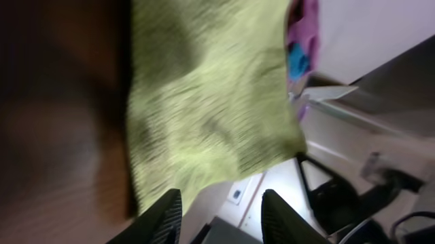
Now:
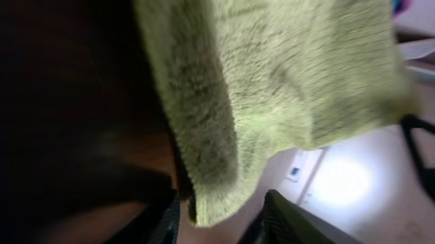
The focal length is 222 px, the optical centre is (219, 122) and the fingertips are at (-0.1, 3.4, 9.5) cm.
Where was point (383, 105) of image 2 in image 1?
[284, 144]
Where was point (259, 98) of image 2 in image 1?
[193, 142]
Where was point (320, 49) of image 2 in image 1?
[244, 103]
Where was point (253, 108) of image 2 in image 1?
[188, 149]
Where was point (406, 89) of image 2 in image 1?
[297, 134]
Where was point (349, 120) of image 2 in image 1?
[264, 155]
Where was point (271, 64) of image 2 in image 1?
[203, 119]
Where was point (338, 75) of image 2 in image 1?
[255, 122]
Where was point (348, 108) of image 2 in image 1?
[263, 146]
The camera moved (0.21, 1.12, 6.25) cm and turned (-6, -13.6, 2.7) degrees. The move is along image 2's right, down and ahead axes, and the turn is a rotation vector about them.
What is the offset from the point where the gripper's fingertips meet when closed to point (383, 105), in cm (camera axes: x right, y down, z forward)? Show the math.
In image 1: (284, 144)
Lens distortion: small
Corrected for the turn = (284, 144) rotated by (6, 13.6, -2.7) degrees = (347, 117)
Shift in x = 347 - 383 = -36 px
Pixels from centre = 347 - 219 = 128 px
Depth = (focal length × move right - pixels from centre × move ahead) / shift = (222 × 0.21 - 128 × 6.25) / (-36) = (46.62 - 800) / (-36) = -753.38 / (-36) = 20.9 cm
Right of the camera ≈ 15.7 cm
Down from the camera ≈ -1.6 cm
From the fingertips = (right, down, depth) - fingertips = (15.7, -1.6, 20.9) - (-0.1, 3.4, 9.5) = (15.8, -5.0, 11.4) cm
Between the fingers? no
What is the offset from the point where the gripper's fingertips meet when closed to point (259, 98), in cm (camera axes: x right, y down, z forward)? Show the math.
In image 1: (193, 142)
Lens distortion: small
Corrected for the turn = (193, 142) rotated by (6, 13.6, -2.7) degrees = (246, 119)
Shift in y = 119 - 98 = 21 px
Pixels from centre = 119 - 122 = -3 px
Depth = (focal length × move down - pixels from centre × move ahead) / shift = (222 × 1.12 - (-3) × 6.25) / 21 = (248.64 - (-18.75)) / 21 = 267.39 / 21 = 12.7 cm
Right of the camera = (x - centre x) × depth / focal length = (259 - 219) × 12.7 / 222 = 2.3 cm
Down from the camera = (y - centre y) × depth / focal length = (98 - 122) × 12.7 / 222 = -1.4 cm
From the fingertips = (right, down, depth) - fingertips = (2.3, -1.4, 12.7) - (-0.1, 3.4, 9.5) = (2.4, -4.8, 3.2) cm
Between the fingers? no
